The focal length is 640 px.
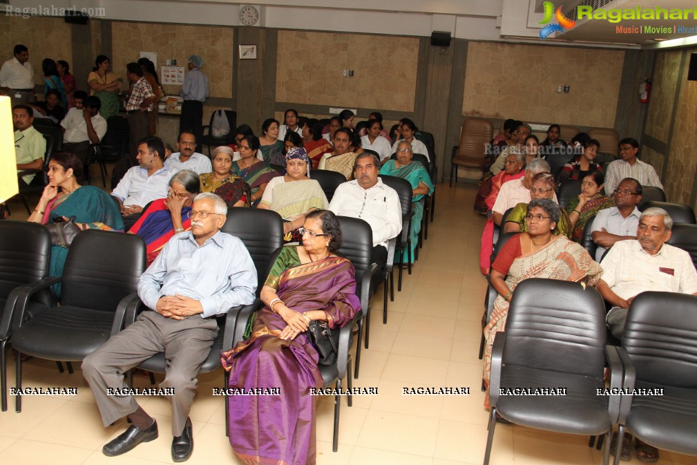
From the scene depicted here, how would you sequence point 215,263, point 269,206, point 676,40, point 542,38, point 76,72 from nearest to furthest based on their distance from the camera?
1. point 215,263
2. point 269,206
3. point 676,40
4. point 542,38
5. point 76,72

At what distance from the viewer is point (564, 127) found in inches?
371

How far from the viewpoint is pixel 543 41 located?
366 inches

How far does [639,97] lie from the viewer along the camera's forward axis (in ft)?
29.6

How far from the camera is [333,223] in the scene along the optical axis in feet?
10.9

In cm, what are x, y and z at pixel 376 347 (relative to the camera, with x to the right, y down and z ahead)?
(18, 75, 416)

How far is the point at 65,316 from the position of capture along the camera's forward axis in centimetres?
330

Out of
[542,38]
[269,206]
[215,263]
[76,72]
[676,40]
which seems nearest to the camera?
[215,263]

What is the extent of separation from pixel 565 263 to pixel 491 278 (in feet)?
1.36

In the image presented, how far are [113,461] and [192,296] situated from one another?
0.83m

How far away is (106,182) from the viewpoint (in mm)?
8460

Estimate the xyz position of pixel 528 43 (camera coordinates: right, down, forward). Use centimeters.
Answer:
(264, -278, 938)

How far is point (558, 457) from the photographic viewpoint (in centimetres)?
309

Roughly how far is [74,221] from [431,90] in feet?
22.3

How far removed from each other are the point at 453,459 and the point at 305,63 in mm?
8011

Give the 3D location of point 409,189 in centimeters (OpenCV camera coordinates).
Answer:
(51, -36, 532)

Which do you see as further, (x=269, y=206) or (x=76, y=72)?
(x=76, y=72)

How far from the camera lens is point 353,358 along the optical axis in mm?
3950

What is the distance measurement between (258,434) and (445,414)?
113 cm

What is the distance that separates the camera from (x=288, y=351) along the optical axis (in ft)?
9.51

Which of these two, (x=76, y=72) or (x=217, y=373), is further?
(x=76, y=72)

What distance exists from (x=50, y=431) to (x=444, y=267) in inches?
145

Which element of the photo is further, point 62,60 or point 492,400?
point 62,60
